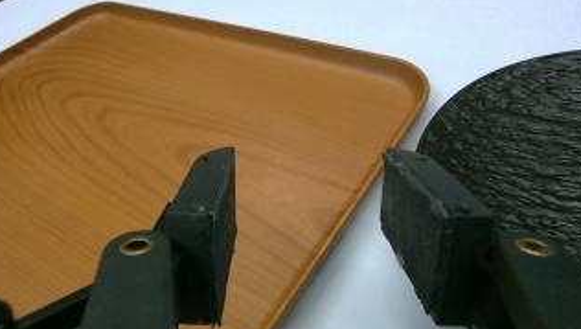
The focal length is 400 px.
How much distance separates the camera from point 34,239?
213 mm

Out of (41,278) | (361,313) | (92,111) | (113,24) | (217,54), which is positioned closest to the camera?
(361,313)

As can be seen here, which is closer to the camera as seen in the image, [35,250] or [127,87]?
[35,250]

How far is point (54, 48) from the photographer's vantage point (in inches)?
14.92

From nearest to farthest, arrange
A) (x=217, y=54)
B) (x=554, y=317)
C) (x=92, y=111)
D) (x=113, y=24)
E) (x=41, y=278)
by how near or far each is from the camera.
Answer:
(x=554, y=317) < (x=41, y=278) < (x=92, y=111) < (x=217, y=54) < (x=113, y=24)

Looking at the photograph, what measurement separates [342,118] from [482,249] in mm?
173

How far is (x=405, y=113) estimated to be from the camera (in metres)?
0.236

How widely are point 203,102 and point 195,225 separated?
8.50 inches

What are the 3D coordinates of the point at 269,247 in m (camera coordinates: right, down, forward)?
(-0.010, 0.038, 0.186)

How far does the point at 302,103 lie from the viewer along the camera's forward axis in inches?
10.11

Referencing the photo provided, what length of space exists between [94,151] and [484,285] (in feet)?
0.813

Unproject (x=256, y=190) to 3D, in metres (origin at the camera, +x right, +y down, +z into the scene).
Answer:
(-0.018, 0.014, 0.212)

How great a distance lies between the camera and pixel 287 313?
0.168 metres

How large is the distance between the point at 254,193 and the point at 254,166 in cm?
2.0

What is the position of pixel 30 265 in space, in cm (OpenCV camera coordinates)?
(-13.4, 5.2, 20.1)

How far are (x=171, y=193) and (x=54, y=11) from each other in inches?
14.62

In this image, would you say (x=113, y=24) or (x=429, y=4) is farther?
(x=113, y=24)

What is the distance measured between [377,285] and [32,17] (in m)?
0.496

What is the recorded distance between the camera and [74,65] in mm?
347

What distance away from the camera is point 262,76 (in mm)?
287

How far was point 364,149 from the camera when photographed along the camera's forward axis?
8.65 inches

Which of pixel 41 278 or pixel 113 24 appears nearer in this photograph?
pixel 41 278

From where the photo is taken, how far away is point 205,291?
0.075 m
